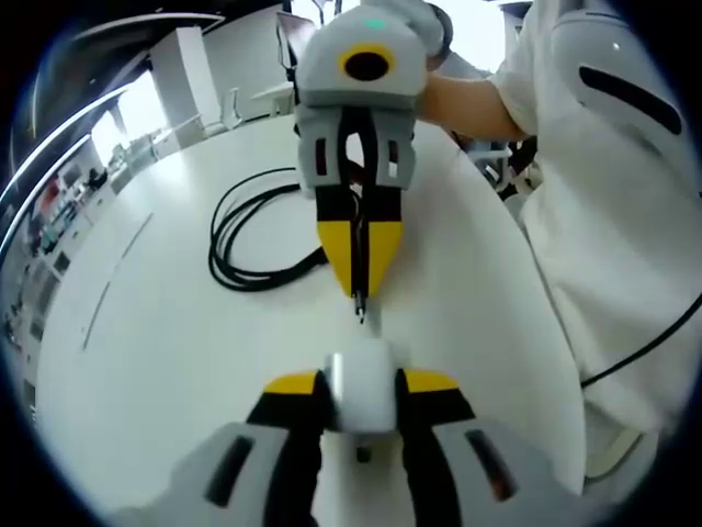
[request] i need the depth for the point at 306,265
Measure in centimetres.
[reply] Roughly 18.2 centimetres from the viewpoint.
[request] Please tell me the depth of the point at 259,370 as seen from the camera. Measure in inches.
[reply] 5.4 inches.
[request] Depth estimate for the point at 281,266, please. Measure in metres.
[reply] It's about 0.193 metres away.
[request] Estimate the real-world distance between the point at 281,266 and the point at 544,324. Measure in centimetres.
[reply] ~22.6 centimetres
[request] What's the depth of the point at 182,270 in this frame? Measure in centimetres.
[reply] 20.4 centimetres, roughly.
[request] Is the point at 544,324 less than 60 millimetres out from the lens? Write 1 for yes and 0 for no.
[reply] 0
